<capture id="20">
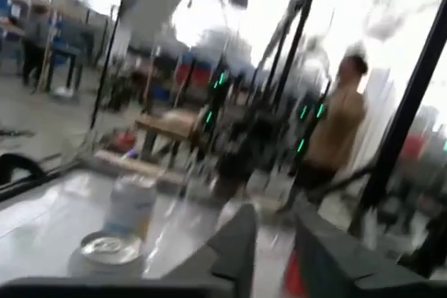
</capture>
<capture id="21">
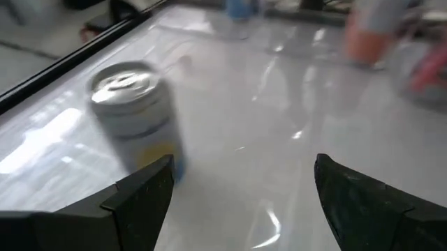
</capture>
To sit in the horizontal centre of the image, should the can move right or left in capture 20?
right

